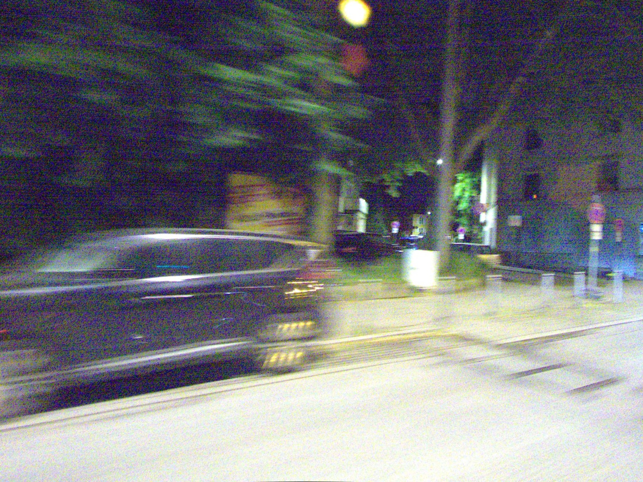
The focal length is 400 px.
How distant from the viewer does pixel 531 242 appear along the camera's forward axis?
25659mm

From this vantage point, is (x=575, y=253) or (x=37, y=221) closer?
(x=37, y=221)

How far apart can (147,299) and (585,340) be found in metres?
7.08

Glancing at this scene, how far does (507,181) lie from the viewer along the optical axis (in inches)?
1061

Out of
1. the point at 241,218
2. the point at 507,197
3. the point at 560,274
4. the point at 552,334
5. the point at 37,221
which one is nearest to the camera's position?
the point at 552,334

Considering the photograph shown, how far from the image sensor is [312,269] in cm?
507

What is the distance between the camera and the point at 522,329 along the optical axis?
24.9 ft

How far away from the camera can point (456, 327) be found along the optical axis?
751cm

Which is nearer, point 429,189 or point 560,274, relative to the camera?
point 429,189

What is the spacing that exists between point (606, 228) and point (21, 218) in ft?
85.8

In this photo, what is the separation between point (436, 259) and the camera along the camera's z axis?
1275 cm

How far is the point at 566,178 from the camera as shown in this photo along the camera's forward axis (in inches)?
938

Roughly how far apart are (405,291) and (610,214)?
17120 mm

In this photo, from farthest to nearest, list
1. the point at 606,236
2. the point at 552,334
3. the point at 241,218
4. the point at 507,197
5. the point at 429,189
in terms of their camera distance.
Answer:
the point at 507,197, the point at 606,236, the point at 241,218, the point at 429,189, the point at 552,334

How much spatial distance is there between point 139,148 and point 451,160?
36.5 feet

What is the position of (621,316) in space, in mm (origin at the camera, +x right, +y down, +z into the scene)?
(6820, 1653, 9262)

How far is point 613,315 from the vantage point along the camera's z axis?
9295 millimetres

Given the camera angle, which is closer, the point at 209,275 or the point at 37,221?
the point at 209,275

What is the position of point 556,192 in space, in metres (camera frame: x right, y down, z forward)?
(14.06, -2.80, 24.31)

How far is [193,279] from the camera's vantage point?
13.7 ft

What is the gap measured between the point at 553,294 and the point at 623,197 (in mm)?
12889

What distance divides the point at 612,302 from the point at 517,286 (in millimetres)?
3064

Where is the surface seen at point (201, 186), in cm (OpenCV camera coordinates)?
(-291, -126, 950)
